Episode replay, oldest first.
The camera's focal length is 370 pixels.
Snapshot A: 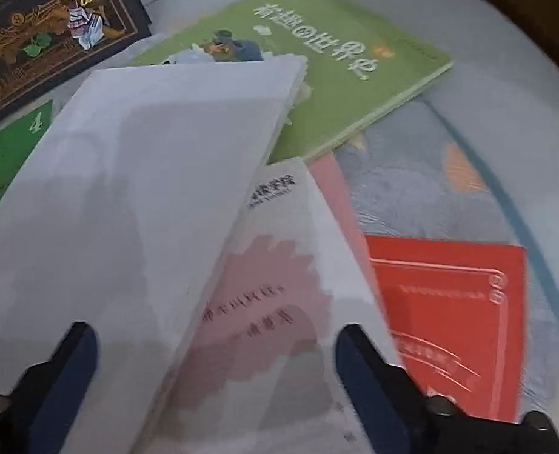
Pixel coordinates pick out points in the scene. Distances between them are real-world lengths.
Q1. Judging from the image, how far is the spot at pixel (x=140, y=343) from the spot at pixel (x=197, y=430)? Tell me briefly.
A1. roughly 4.3 cm

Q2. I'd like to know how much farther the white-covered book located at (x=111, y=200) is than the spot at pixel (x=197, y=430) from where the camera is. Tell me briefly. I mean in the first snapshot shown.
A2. Roughly 4.5 cm farther from the camera.

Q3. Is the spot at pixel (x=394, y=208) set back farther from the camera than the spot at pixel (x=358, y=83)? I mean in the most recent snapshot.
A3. no

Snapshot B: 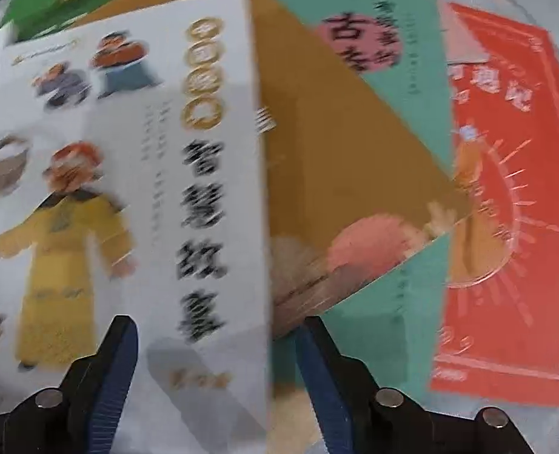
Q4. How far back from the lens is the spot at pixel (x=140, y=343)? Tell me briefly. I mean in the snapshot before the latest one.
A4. It's roughly 14.1 cm from the lens.

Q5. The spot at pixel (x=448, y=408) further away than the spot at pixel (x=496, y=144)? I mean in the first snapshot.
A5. no

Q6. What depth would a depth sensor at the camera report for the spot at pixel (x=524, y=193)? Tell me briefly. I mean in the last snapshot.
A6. It's 14.3 cm away.

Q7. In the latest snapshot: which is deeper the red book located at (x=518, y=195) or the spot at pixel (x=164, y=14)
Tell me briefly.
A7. The spot at pixel (x=164, y=14), I'd say.

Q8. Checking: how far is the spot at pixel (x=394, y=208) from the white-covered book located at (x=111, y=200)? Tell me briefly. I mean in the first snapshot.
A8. Best guess: 14.0 cm.

